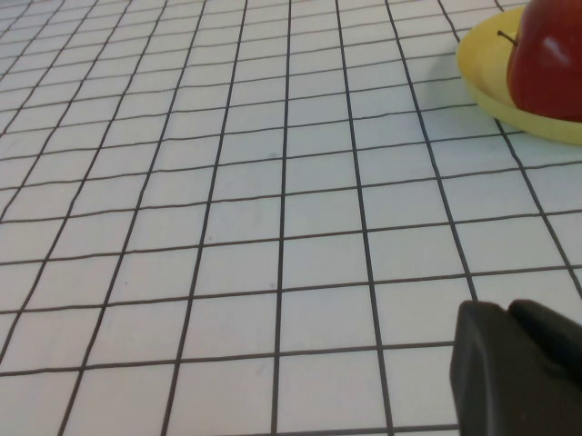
the point at (306, 85) camera depth: 45.2 centimeters.
the apple at (550, 54) camera range: 33.0 centimeters.
nearer item, the point at (234, 327) vs the yellow plate at (491, 82): The point at (234, 327).
the point at (418, 186) depth value: 34.0 centimeters.
farther of the point at (326, 178) and the point at (399, 400): The point at (326, 178).
measured depth of the point at (336, 418): 23.8 centimeters.
